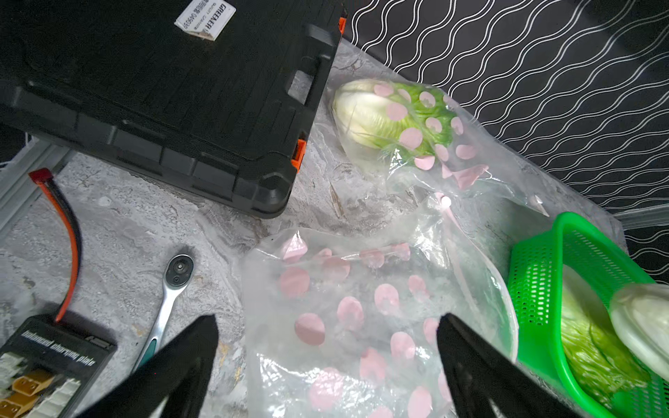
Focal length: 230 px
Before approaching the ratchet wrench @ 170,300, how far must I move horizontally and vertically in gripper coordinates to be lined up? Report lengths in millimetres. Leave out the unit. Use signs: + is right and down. (-155, 100)
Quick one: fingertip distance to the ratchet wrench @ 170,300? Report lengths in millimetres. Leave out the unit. 210
